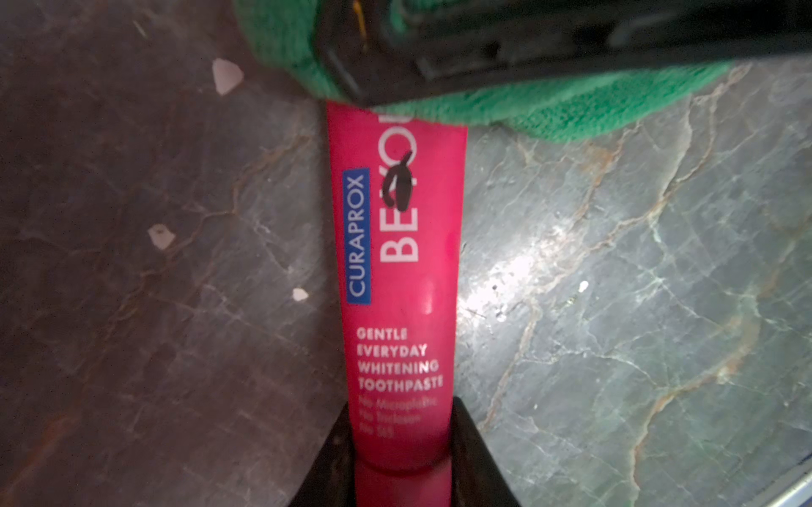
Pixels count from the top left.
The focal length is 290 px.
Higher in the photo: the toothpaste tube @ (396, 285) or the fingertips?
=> The toothpaste tube @ (396, 285).
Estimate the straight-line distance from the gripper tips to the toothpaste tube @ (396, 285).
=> Approx. 2.0 in.
